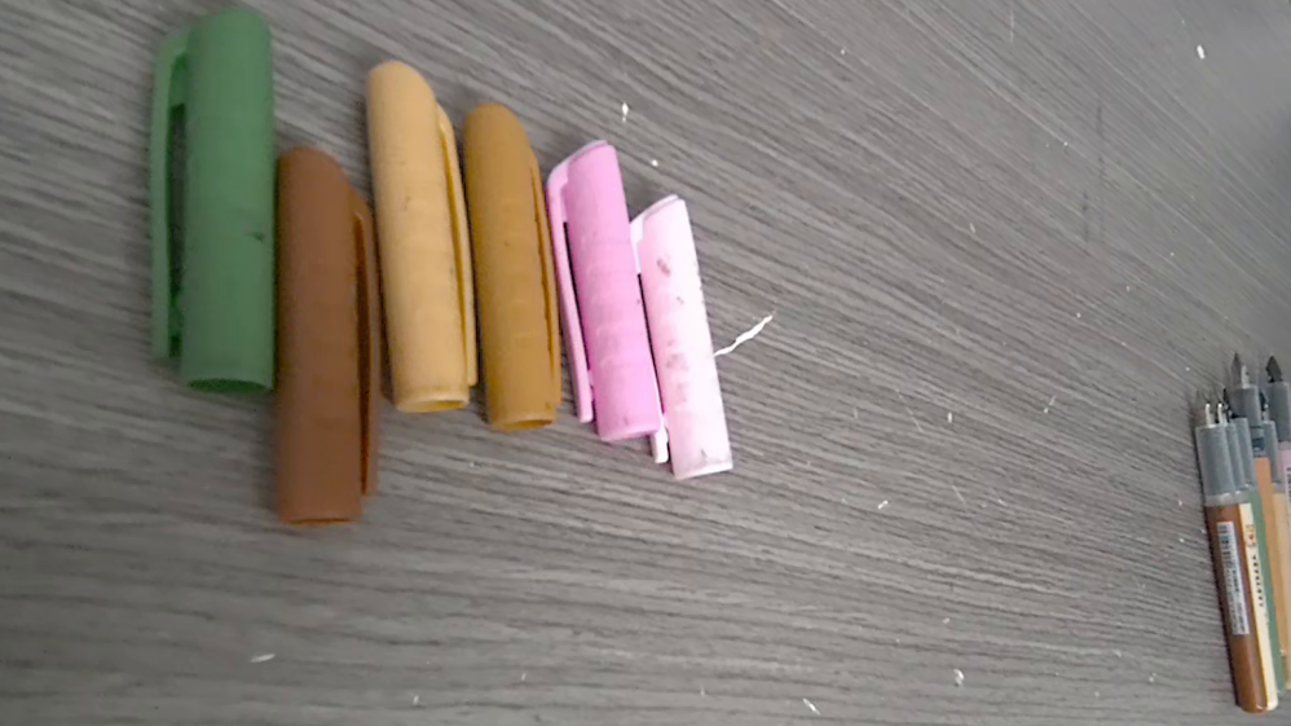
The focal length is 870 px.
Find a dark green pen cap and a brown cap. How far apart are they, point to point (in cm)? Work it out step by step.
Dark green pen cap: pixel (212, 132), depth: about 13.7 cm
Brown cap: pixel (324, 219), depth: about 14.5 cm
Offset across the image: about 1.8 cm
Depth offset = 14.5 - 13.7 = 0.8 cm
Distance = sqrt(offset across the image^2 + depth offset^2) = sqrt(1.8^2 + 0.8^2) = 2.0 cm
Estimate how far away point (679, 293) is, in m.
0.19
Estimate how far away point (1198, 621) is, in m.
0.35
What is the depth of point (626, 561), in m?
0.19
